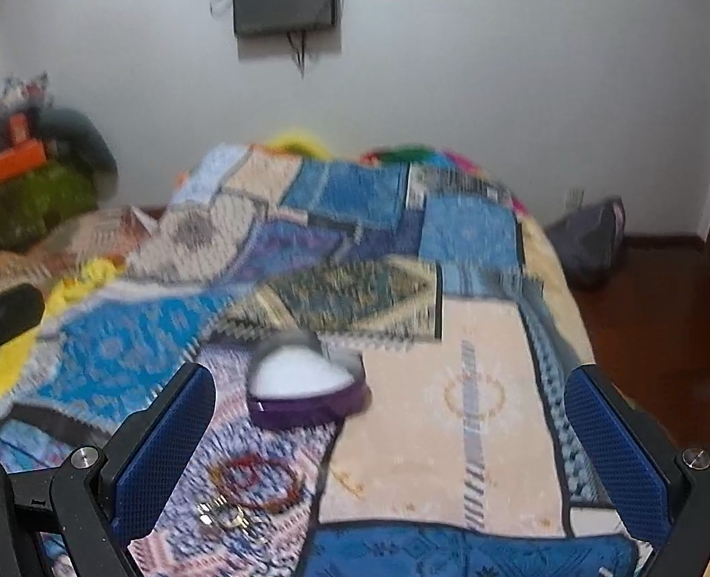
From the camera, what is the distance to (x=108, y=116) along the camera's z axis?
153.9 cm

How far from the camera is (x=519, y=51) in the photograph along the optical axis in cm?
133.0

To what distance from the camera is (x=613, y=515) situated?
218 millimetres

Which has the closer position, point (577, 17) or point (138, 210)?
point (138, 210)

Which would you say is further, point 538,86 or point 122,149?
point 122,149

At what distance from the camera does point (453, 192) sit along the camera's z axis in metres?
0.850

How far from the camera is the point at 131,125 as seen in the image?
156.3cm

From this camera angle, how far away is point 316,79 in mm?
1454

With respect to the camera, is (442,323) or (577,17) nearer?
(442,323)

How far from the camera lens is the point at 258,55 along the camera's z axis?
141.0 centimetres

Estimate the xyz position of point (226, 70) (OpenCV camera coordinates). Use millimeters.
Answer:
(-532, -854, 1445)

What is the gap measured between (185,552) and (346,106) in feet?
5.135

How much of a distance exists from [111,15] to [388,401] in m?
1.941

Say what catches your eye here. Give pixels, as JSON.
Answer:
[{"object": "bracelets", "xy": [258, 479]}]

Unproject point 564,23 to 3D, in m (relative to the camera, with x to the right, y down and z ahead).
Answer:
(0.817, -1.036, 1.238)

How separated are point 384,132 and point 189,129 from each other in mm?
829

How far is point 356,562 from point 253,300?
0.317 m

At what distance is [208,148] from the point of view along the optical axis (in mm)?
1617
